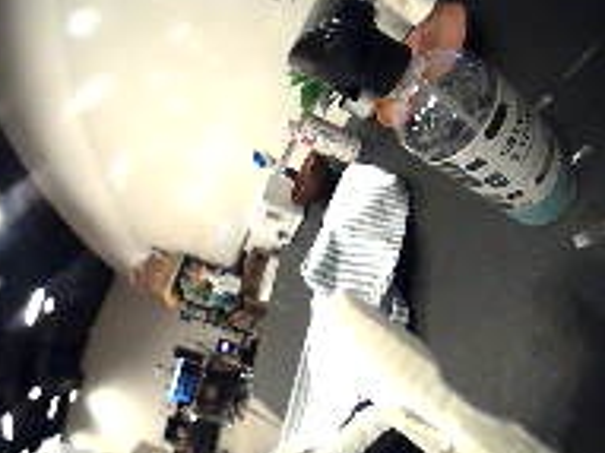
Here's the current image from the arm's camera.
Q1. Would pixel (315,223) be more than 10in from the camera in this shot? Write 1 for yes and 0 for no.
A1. 1

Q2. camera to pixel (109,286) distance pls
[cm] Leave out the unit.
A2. 517.5

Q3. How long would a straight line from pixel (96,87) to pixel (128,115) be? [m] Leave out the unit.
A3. 0.269

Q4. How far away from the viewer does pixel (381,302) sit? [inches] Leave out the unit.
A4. 10.2

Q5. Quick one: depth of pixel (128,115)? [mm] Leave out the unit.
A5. 1088

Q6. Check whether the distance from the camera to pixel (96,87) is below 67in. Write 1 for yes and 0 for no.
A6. 1

